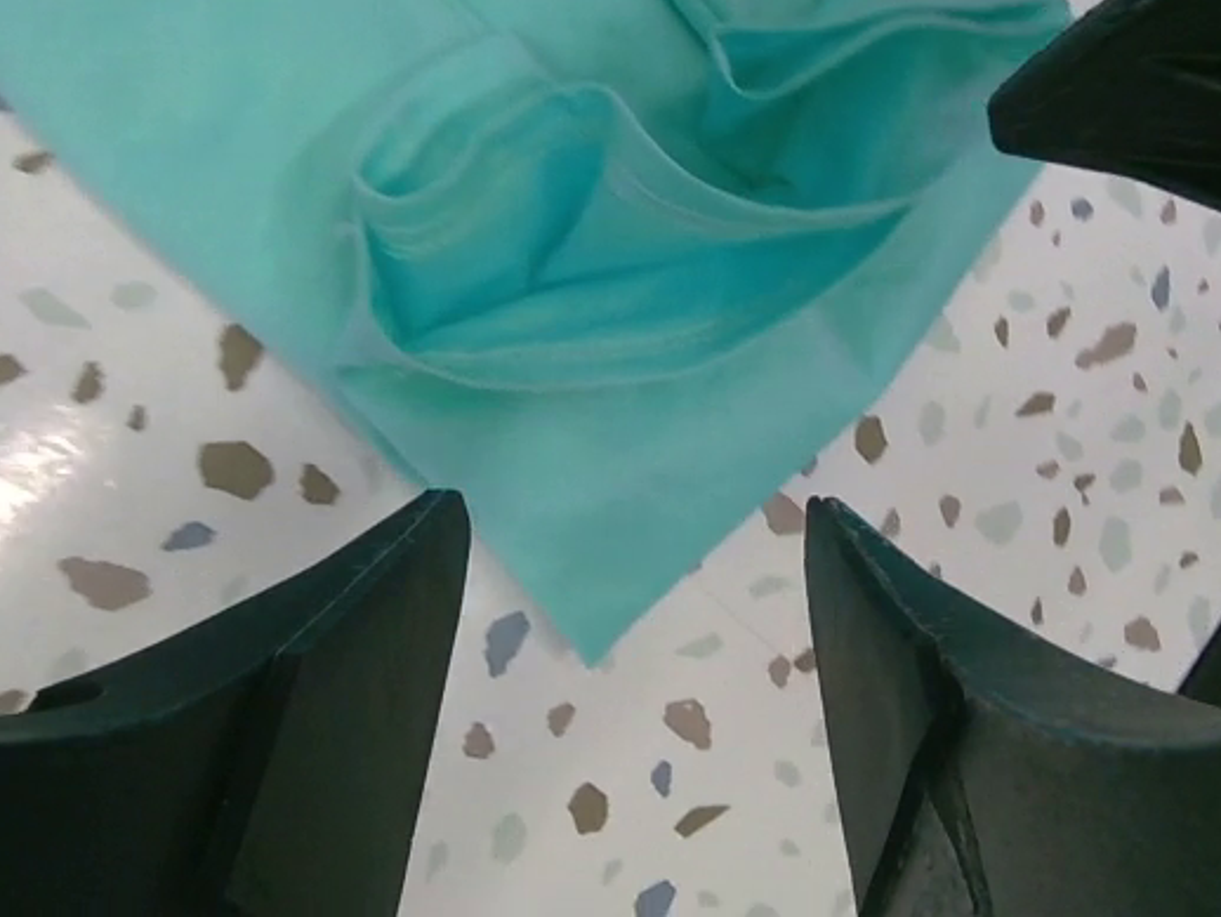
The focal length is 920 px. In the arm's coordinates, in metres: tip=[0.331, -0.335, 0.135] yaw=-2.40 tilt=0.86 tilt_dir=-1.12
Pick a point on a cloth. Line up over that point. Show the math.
Cloth: at (552, 104)
Spot straight below the gripper: (519, 434)
Error right in the picture ~ 0.001 m
Error up in the picture ~ 0.081 m
Picture right, in the arm's axes = (cos(yaw), sin(yaw)) = (cos(-2.40), sin(-2.40)) = (-0.737, -0.675)
Picture up, in the arm's axes = (-sin(yaw), cos(yaw)) = (0.675, -0.737)
Move = error right * picture right + error up * picture up = 0.001 * (-0.737, -0.675) + 0.081 * (0.675, -0.737) = (0.054, -0.060) m
Target = tip + move = (0.331, -0.335) + (0.054, -0.060) = (0.385, -0.395) m
Distance to move = sqrt(0.054**2 + (-0.060)**2) = 0.081 m
Lined up before the move (within 0.02 m)? 0.081 >= 0.02, so no
